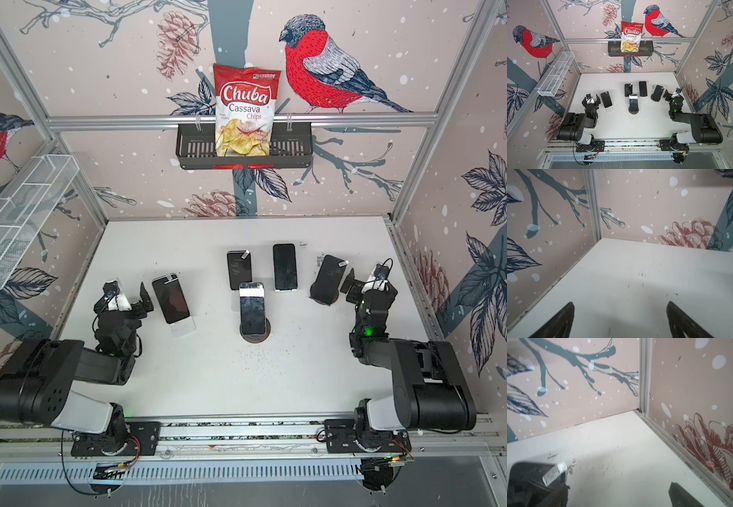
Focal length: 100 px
the phone at pixel <528, 490> ahead of fingertips along the tool axis: 1.6 cm
the phone at pixel <528, 490> left or right of hand: left
